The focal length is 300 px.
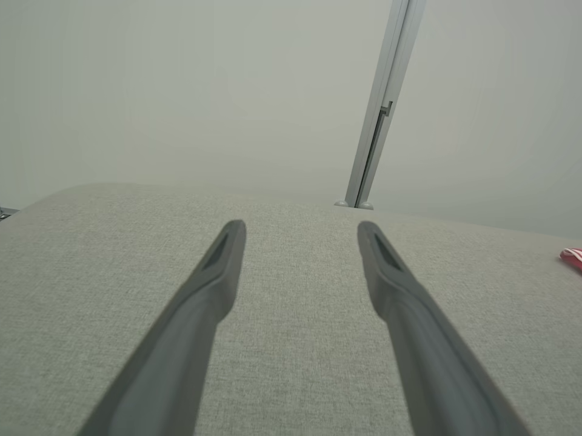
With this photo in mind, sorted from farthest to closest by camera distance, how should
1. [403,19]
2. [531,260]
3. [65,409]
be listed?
1. [403,19]
2. [531,260]
3. [65,409]

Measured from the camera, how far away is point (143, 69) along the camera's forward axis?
677 millimetres

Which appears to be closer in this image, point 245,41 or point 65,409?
point 65,409

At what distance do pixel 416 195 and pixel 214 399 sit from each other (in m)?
0.73

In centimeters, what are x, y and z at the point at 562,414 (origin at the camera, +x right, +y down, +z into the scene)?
(19.9, 14.5, 20.0)

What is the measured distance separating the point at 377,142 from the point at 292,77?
10.13 inches

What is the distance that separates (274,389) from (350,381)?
0.05 metres

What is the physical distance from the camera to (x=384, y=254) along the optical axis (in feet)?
0.28

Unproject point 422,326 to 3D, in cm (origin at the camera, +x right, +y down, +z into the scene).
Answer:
(3.0, 2.5, 6.6)

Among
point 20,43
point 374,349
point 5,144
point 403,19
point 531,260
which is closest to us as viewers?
point 374,349

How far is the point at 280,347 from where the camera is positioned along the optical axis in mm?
229

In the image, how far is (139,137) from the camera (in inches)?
29.85

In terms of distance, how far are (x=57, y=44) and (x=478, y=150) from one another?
1023 millimetres

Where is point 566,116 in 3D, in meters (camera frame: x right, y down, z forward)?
(0.667, -0.246, 0.653)

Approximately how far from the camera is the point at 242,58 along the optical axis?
25.48 inches

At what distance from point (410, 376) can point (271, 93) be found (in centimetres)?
69.6

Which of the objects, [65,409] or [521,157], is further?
[521,157]

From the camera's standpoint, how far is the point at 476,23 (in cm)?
58.1

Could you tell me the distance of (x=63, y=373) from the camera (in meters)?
0.20

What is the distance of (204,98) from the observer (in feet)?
2.29

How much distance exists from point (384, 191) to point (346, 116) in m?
0.23

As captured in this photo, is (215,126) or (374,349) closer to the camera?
(374,349)

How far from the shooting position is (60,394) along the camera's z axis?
187 mm
